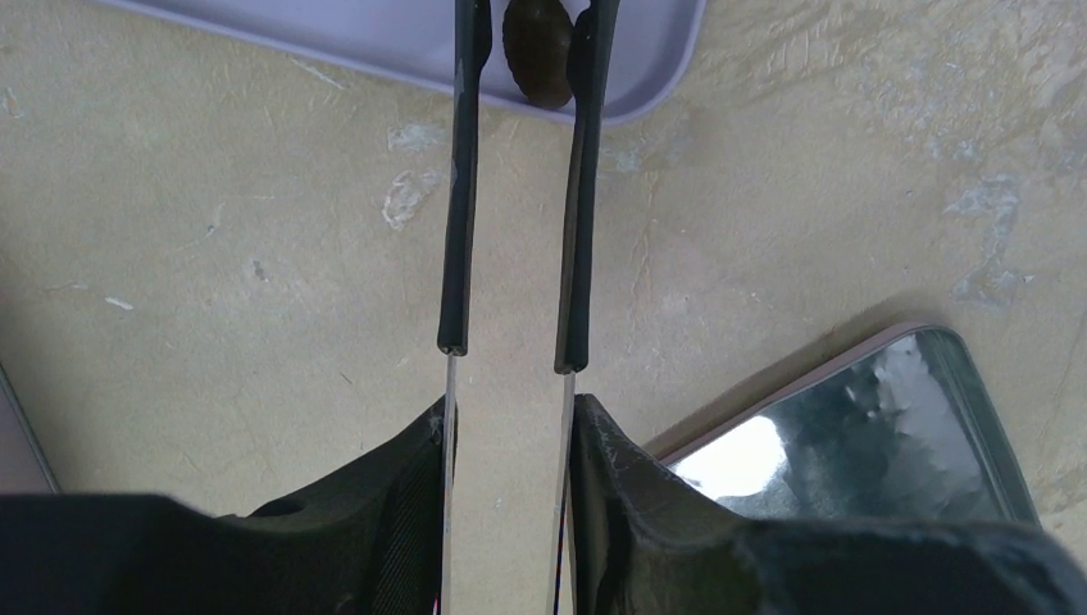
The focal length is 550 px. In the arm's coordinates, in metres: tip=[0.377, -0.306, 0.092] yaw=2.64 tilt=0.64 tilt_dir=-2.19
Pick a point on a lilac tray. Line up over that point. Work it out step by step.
Lilac tray: at (382, 37)
Spot straight below the gripper: (514, 337)
Offset right in the image ≈ -0.045 m
Offset up in the image ≈ 0.109 m
Image right, in the arm's axes = (cos(yaw), sin(yaw)) = (cos(2.64), sin(2.64)) = (-0.877, 0.481)
Image up, in the arm's axes = (-sin(yaw), cos(yaw)) = (-0.481, -0.877)
Move = offset right * image right + offset up * image up = -0.045 * (-0.877, 0.481) + 0.109 * (-0.481, -0.877) = (-0.013, -0.117) m
Goal = tip + move = (0.377, -0.306) + (-0.013, -0.117) = (0.364, -0.423) m
Length of the move = sqrt((-0.013)^2 + (-0.117)^2) = 0.118 m
Lined up before the move (within 0.02 m)? 0.118 >= 0.02, so no
